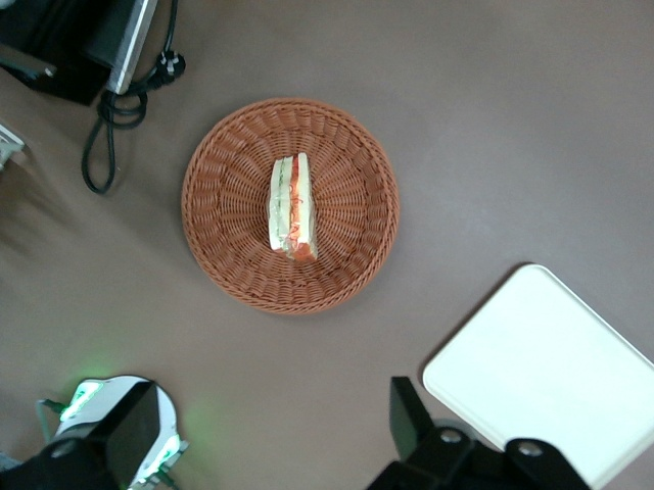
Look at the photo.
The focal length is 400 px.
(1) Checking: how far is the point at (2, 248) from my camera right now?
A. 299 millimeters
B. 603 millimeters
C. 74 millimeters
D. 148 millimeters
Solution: B.
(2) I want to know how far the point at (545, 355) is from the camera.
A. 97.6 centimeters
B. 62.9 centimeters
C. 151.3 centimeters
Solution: B.
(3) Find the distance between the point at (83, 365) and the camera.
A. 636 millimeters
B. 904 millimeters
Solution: A.
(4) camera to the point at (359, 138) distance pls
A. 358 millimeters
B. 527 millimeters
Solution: B.
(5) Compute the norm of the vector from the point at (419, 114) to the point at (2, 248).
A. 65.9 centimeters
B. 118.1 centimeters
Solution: A.
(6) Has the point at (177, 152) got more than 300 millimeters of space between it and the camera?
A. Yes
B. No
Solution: A.
